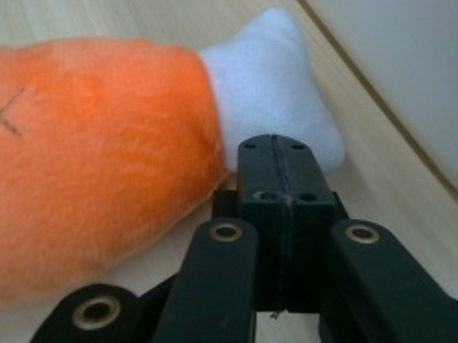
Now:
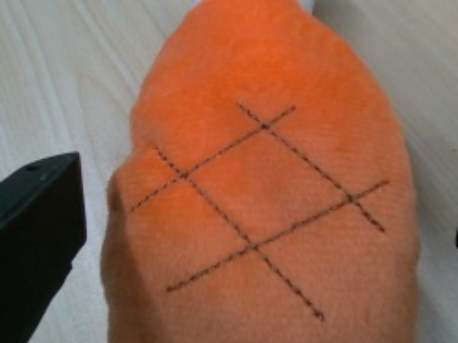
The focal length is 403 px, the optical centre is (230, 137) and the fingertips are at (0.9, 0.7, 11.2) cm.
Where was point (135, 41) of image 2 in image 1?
[2, 31]
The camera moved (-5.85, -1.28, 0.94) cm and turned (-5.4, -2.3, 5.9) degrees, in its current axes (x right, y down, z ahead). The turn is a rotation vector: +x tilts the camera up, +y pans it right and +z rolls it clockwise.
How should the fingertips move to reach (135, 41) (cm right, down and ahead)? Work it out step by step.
Same point in image 1: (2, 31)
Lens distortion: small
With the camera's turn undone = (2, 31) rotated by (5.4, 2.3, -5.9) degrees = (6, 16)
Disparity in x = 6 - 135 = -129 px
Pixels from centre = 6 - 230 = -224 px
Depth = (focal length × move right - pixels from centre × move ahead) / disparity = (403 × (-5.85) - (-224) × 0.94) / (-129) = (-2357.55 - (-210.56)) / (-129) = -2146.99 / (-129) = 16.6 cm
Right of the camera = (x - centre x) × depth / focal length = (135 - 230) × 16.6 / 403 = -3.9 cm
Down from the camera = (y - centre y) × depth / focal length = (41 - 137) × 16.6 / 403 = -4.0 cm
Offset = (right, down, depth) - fingertips = (-3.9, -4.0, 16.6) - (0.9, 0.7, 11.2) = (-4.8, -4.7, 5.4) cm
Would the fingertips close on that exact spot? no
